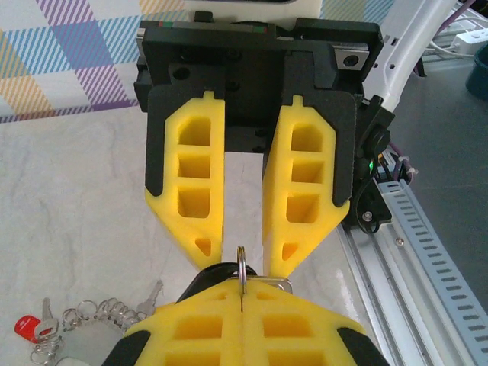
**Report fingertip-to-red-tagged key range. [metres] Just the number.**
0.402

